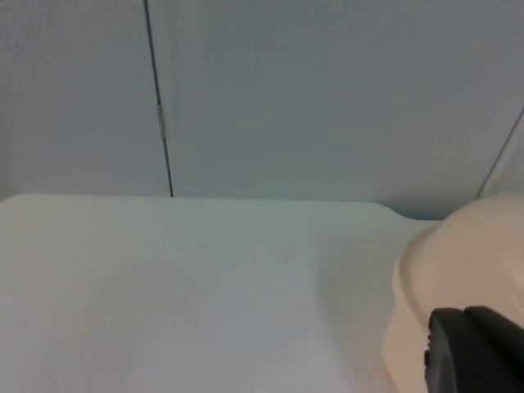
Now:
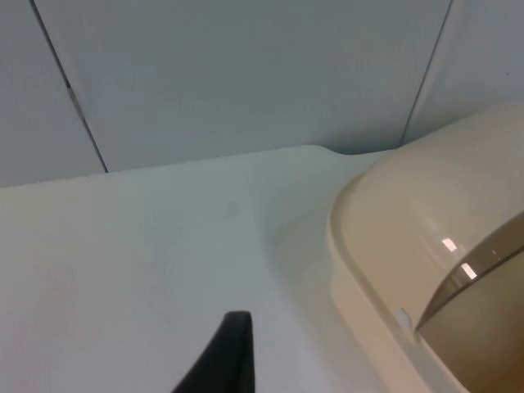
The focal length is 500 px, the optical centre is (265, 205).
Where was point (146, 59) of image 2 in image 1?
[236, 88]
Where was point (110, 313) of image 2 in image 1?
[152, 331]
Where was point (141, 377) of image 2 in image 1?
out of view
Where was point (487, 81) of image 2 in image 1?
out of view
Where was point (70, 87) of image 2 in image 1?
[160, 104]
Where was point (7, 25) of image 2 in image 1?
[120, 34]
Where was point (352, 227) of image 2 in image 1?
[424, 274]
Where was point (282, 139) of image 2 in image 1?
[346, 192]
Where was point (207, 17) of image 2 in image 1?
[302, 57]
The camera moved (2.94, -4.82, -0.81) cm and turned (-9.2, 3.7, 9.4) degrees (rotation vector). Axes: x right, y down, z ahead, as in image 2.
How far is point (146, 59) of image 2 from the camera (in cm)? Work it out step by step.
Same point in image 1: (236, 88)
Lens distortion: small
Without the rotation = (236, 88) rotated by (9.2, -3.7, -9.4) degrees = (174, 8)
Parallax in y = 8 − 59 = -51 px
Pixels from centre = 8 − 205 = -197 px
Depth = (focal length × move down − pixels from centre × move ahead) ÷ parallax = (500 × (-4.82) − (-197) × (-0.81)) ÷ (-51) = (-2410 − 159.57) ÷ (-51) = -2569.57 ÷ (-51) = 50.4 cm
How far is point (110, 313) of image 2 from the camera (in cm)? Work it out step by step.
Same point in image 1: (152, 331)
Lens distortion: small
Without the rotation = (152, 331) rotated by (9.2, -3.7, -9.4) degrees = (137, 269)
Parallax in y = 269 − 313 = -44 px
Pixels from centre = 269 − 205 = 64 px
Depth = (focal length × move down − pixels from centre × move ahead) ÷ parallax = (500 × (-4.82) − 64 × (-0.81)) ÷ (-44) = (-2410 − (-51.84)) ÷ (-44) = -2358.16 ÷ (-44) = 53.6 cm
